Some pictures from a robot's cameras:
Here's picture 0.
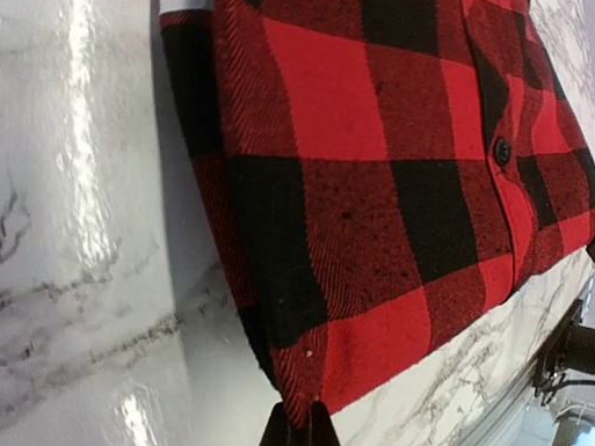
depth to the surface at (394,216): 0.13 metres
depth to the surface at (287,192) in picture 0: 0.11 metres
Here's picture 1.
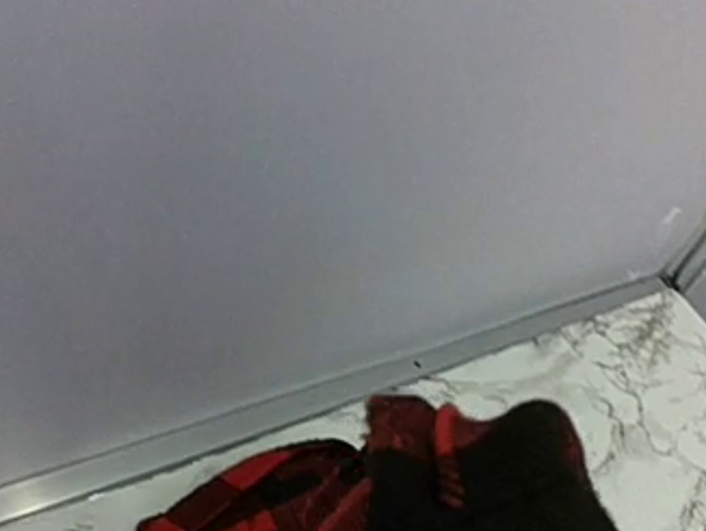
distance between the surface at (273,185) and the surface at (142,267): 0.07 metres
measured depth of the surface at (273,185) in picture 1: 0.34 metres
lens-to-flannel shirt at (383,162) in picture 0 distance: 0.13 metres
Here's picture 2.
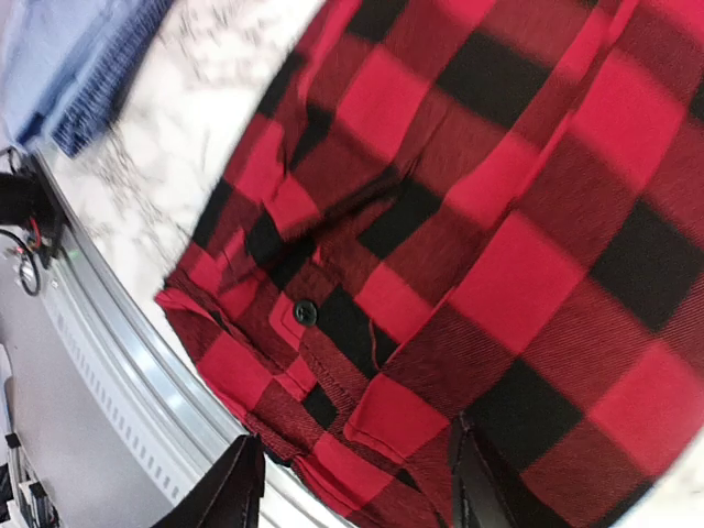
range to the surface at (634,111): 0.11 metres
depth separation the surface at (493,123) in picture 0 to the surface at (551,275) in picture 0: 0.17 metres
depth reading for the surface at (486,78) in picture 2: 0.13 metres
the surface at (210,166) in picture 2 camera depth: 0.21 metres
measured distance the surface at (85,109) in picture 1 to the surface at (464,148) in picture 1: 0.22 metres
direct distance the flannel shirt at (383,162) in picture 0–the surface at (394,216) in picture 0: 0.02 metres
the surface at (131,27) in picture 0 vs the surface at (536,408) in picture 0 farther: the surface at (536,408) in picture 0
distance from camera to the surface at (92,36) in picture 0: 0.09 metres
